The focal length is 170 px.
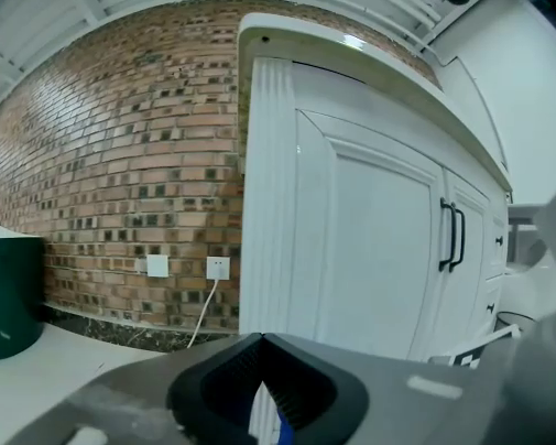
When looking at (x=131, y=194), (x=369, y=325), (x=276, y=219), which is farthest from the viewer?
(x=131, y=194)

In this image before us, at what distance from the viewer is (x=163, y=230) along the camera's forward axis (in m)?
0.550

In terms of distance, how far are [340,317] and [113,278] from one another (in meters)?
0.835

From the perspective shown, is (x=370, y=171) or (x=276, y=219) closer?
(x=276, y=219)

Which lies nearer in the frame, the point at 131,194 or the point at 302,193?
the point at 302,193

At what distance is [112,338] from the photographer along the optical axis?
1.390ft

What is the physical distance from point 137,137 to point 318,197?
0.824 m

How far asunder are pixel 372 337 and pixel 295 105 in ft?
1.053

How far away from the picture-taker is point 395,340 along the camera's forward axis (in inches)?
7.87

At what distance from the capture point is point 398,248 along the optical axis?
0.207 metres

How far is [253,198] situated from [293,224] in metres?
0.047

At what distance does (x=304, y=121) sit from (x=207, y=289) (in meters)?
0.611

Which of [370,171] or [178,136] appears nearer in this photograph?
[370,171]

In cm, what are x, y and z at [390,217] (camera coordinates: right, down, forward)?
(15.0, -1.1, 20.7)

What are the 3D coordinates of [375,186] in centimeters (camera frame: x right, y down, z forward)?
(12.6, -4.8, 20.4)

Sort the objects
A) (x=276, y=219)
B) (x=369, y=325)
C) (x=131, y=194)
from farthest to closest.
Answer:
(x=131, y=194), (x=369, y=325), (x=276, y=219)

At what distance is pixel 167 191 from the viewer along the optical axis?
1.857 ft

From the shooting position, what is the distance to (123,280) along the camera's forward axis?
491 millimetres

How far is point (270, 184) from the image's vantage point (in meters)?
0.168

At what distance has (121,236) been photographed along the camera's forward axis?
0.508 metres

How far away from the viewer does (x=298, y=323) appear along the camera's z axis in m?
0.161

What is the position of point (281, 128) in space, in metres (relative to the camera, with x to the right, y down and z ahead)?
(0.005, -0.104, 0.177)

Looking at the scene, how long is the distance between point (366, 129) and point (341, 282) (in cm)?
19.9
